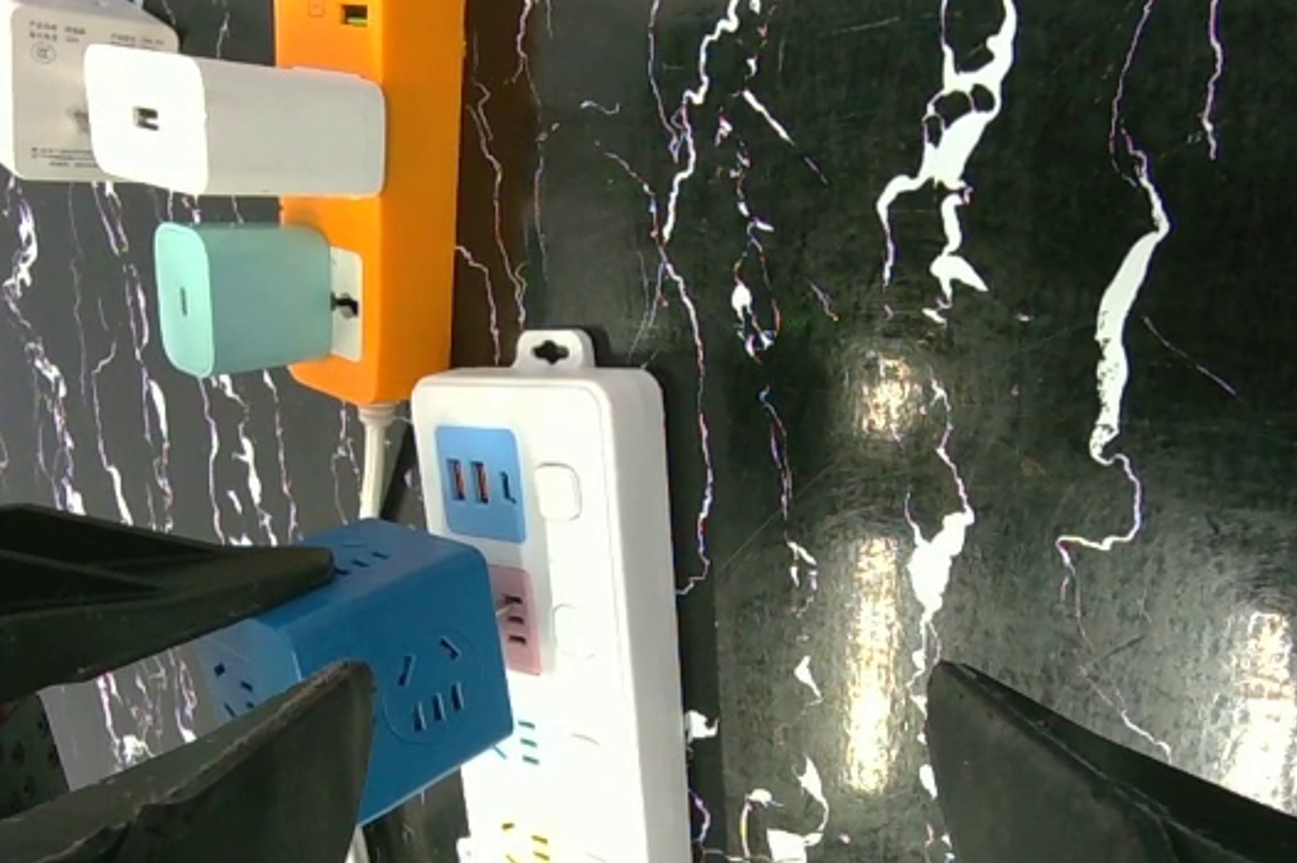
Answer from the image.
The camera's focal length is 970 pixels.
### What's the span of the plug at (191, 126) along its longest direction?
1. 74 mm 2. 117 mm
1

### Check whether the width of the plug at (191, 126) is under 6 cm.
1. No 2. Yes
2

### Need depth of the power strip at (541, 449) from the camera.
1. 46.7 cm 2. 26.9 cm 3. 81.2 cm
2

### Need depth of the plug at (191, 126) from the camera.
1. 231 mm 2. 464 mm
1

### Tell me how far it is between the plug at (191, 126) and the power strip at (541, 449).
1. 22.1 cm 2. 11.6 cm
2

